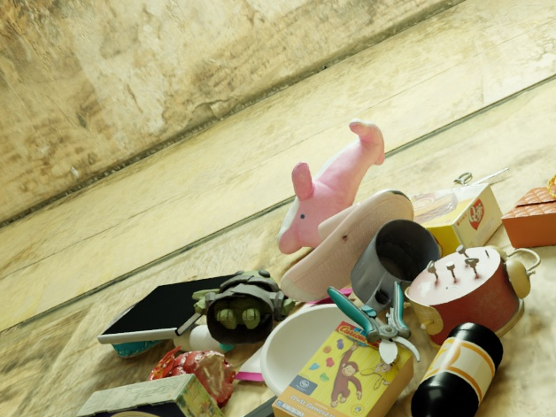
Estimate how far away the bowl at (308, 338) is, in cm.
91.7
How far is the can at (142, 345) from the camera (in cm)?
135.9
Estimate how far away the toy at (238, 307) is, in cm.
114.2
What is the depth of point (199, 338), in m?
1.159
